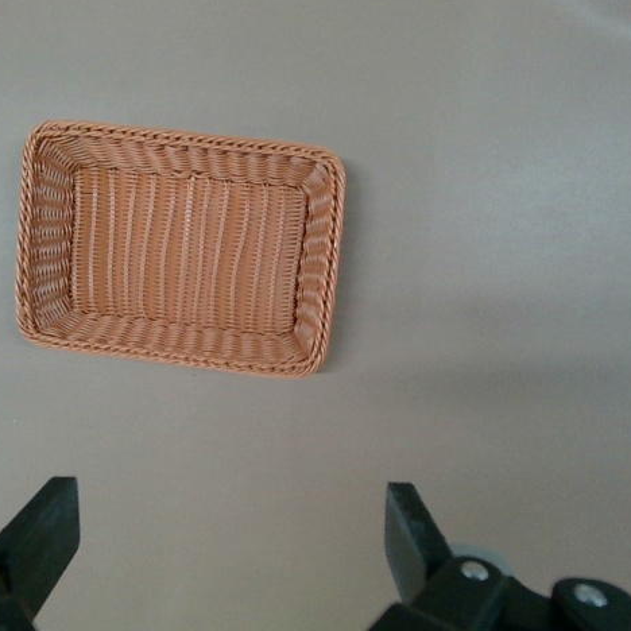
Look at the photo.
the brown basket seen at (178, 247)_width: 0.242 meters
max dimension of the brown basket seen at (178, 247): 0.343 meters
